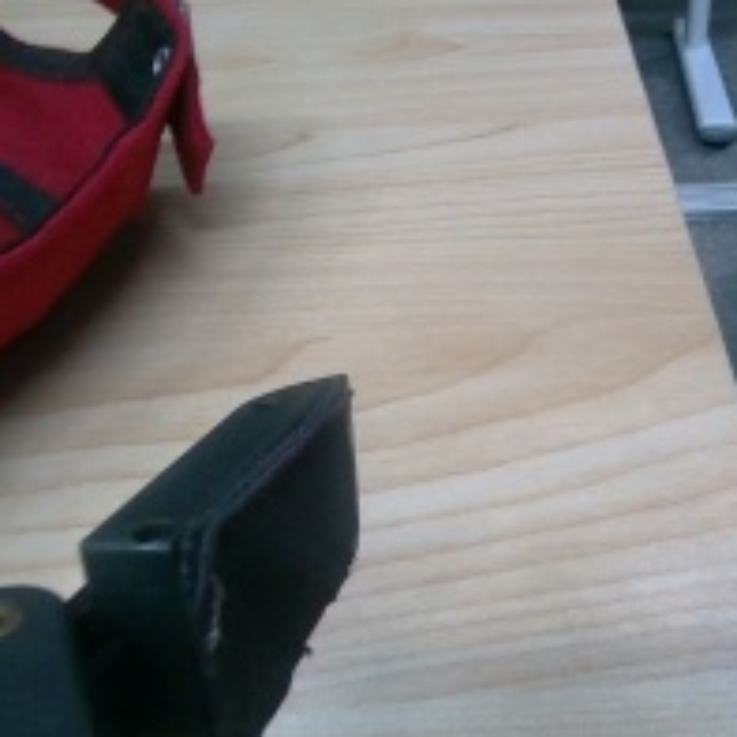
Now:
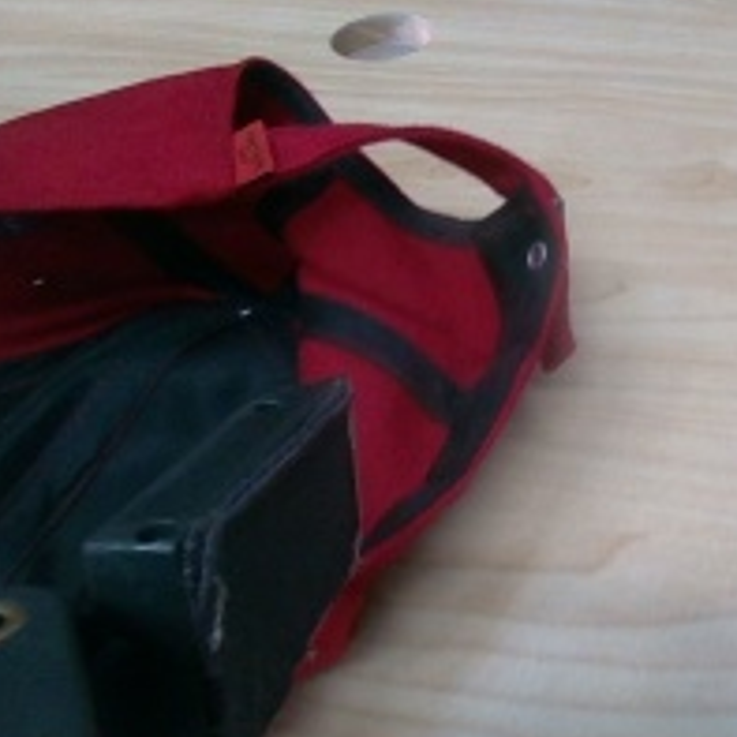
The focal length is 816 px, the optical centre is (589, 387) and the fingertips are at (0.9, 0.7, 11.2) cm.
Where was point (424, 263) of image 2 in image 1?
[31, 98]
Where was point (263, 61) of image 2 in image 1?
out of view
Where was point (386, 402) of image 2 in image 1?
out of view
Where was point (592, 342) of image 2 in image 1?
[269, 184]
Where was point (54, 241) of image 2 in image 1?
out of view
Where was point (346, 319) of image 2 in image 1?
out of view
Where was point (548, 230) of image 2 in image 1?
[169, 30]
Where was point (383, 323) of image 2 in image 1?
out of view
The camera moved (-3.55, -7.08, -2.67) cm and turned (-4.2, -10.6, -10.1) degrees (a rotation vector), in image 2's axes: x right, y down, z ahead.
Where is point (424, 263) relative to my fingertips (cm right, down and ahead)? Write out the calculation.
In image 1: (31, 98)
Lens distortion: small
With the camera's turn undone = (31, 98) rotated by (4.2, 10.6, 10.1) degrees = (274, -16)
Parallax in y = -16 − 263 = -279 px
Pixels from centre = -16 − 387 = -403 px
Depth = (focal length × move down − pixels from centre × move ahead) ÷ parallax = (816 × (-7.08) − (-403) × (-2.67)) ÷ (-279) = (-5777.28 − 1076.01) ÷ (-279) = -6853.29 ÷ (-279) = 24.6 cm
Right of the camera = (x − centre x) × depth ÷ focal length = (424 − 589) × 24.6 ÷ 816 = -5.0 cm
Down from the camera = (y − centre y) × depth ÷ focal length = (263 − 387) × 24.6 ÷ 816 = -3.7 cm
From the fingertips = (right, down, depth) − fingertips = (-5.0, -3.7, 24.6) − (0.9, 0.7, 11.2) = (-5.9, -4.4, 13.4) cm
Would the fingertips close on that exact spot? no
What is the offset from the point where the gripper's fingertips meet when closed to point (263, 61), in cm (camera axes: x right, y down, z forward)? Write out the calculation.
In image 1: out of view, so can't triangulate
Depth by eye ≈ 22.0 cm
Right of the camera ≈ -8.9 cm
Down from the camera ≈ -8.9 cm
From the fingertips = (right, down, depth) − fingertips = (-8.9, -8.9, 22.0) − (0.9, 0.7, 11.2) = (-9.8, -9.6, 10.8) cm
Would the fingertips close on that exact spot? no
